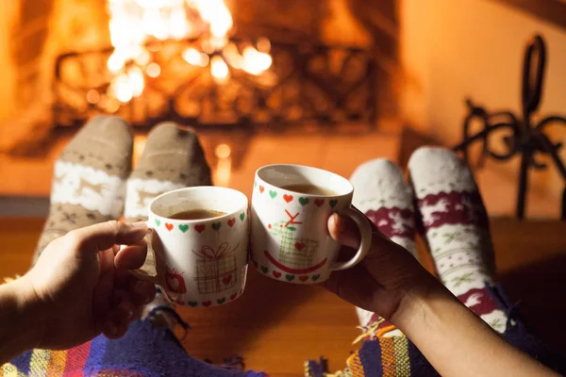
the white mug with hearts located at (x=301, y=223) depth estimate:
64.6 cm
estimated depth of the mug handle located at (x=362, y=243):
65.7 cm
the white sock with red stripe located at (x=456, y=228) range from camera:
99.0 cm
estimated 3D distance, the white sock with red stripe located at (x=456, y=228) to the white mug with hearts located at (x=301, y=223):
39.7 cm
real distance the spot at pixel (x=520, y=261) to the white mug rim located at (x=201, y=220):
58.3 cm
distance camera to the knitted sock located at (x=159, y=177):
97.2 cm
camera-to-white mug rim located at (x=201, y=220) distance:
63.1 cm
the spot at pixel (x=270, y=268) depth from viewpoint:
67.2 cm
